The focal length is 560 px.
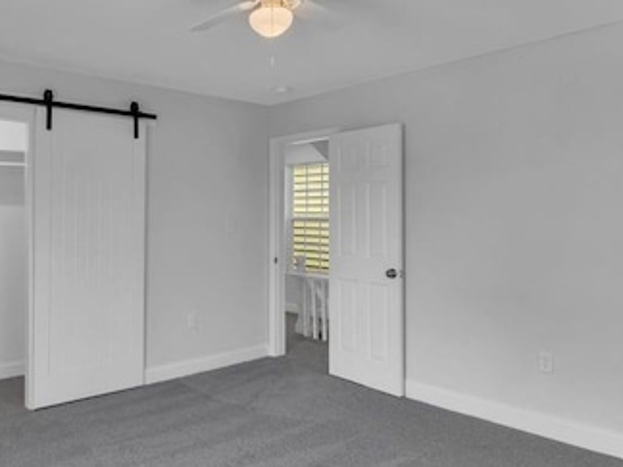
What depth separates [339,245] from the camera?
475 centimetres

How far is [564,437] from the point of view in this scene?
3.72 metres

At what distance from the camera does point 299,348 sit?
572 centimetres

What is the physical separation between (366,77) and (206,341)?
2521mm

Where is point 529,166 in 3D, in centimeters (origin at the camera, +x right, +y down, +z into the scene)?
(130, -43, 384)

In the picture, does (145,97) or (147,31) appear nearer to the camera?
(147,31)

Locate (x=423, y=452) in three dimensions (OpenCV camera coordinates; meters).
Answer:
(0.58, 1.21, 3.39)

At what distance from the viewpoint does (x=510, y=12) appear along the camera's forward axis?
3.19 metres

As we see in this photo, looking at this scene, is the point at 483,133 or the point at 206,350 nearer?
the point at 483,133

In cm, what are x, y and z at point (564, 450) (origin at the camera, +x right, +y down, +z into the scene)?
(136, 121, 360)

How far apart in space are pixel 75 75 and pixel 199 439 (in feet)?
8.62

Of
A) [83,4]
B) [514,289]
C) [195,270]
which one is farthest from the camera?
[195,270]

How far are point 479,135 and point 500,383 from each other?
63.5 inches

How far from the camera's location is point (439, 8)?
3.06 meters

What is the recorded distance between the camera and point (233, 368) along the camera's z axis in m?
4.87

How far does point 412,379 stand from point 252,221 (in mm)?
1866

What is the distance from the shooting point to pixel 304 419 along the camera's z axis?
148 inches

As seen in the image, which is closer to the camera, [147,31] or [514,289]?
[147,31]

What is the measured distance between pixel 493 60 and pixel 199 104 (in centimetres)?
221

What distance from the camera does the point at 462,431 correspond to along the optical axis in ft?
12.4

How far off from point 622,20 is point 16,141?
13.5 feet

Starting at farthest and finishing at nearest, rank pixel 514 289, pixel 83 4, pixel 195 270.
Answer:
pixel 195 270, pixel 514 289, pixel 83 4

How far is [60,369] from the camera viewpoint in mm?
3748
